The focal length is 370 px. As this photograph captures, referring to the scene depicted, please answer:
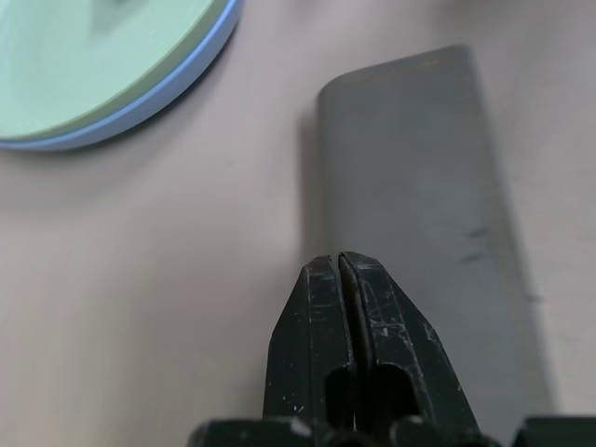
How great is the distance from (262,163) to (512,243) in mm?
92

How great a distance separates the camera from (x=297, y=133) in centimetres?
14.7

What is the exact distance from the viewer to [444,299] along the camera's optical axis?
9.1 centimetres

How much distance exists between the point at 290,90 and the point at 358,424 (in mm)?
129

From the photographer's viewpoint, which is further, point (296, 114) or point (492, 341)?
point (296, 114)

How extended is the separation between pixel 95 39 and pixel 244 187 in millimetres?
130

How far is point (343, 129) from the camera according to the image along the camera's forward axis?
119 millimetres

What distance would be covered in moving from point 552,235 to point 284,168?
0.309 ft

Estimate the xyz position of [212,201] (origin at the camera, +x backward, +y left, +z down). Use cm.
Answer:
(-14.7, 3.4, -0.9)

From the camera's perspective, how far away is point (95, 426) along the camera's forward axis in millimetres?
131

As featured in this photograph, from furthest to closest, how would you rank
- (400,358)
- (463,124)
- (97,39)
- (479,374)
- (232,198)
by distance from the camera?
(97,39), (232,198), (463,124), (479,374), (400,358)

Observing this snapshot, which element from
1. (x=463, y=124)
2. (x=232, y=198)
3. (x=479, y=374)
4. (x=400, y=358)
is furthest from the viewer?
(x=232, y=198)

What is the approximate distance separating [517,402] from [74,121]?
0.618 feet

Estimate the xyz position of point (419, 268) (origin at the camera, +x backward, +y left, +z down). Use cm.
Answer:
(-9.6, -3.2, 1.1)

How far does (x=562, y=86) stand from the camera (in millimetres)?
130

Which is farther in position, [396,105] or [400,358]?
[396,105]

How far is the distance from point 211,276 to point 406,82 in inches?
3.75

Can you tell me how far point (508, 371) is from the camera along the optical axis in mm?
83

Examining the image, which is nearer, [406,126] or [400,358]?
[400,358]

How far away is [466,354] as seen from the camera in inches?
3.33

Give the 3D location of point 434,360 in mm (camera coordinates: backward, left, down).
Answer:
(-62, -23, 23)

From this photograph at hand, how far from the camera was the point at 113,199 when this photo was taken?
158 millimetres

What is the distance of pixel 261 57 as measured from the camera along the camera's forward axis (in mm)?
165
